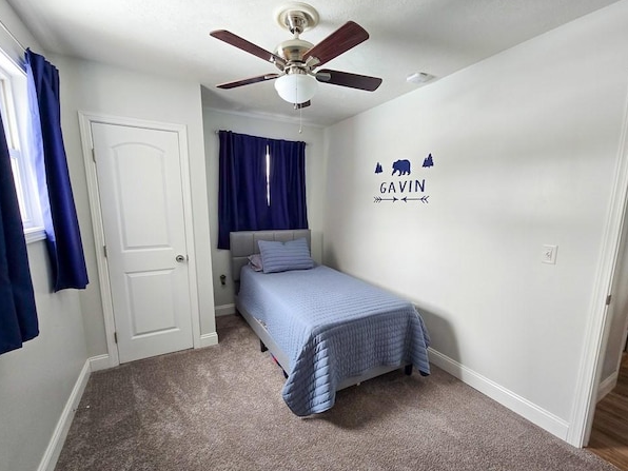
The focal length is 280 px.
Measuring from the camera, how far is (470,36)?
1.80 meters

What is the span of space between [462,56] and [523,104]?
0.55m

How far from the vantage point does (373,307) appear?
2.20 meters

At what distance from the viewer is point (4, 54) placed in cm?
144

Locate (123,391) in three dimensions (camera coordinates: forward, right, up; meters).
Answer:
(2.12, -1.46, -1.20)

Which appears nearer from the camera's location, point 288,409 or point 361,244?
point 288,409

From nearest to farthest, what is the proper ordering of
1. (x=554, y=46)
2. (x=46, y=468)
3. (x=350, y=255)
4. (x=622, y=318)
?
(x=46, y=468) → (x=554, y=46) → (x=622, y=318) → (x=350, y=255)

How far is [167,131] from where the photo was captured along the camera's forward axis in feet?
8.06

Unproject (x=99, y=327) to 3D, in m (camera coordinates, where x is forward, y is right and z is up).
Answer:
(2.38, -1.82, -0.78)

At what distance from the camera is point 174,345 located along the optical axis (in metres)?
2.68

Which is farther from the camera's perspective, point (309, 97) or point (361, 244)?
point (361, 244)

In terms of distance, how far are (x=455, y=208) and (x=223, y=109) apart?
270 centimetres

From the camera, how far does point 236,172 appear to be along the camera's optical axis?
3.48 meters

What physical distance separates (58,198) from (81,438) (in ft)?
4.87

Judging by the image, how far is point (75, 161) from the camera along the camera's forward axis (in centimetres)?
219

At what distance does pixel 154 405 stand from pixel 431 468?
1.86m

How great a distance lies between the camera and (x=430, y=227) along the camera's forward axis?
2532mm

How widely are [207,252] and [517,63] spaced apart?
286cm

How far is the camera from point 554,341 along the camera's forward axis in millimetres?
1775

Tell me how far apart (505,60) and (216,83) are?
7.48 ft

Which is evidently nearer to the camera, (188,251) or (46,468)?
(46,468)

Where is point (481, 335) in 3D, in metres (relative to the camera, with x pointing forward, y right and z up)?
(2.17, 1.30, -0.78)

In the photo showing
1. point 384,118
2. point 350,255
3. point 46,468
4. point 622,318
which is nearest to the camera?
point 46,468
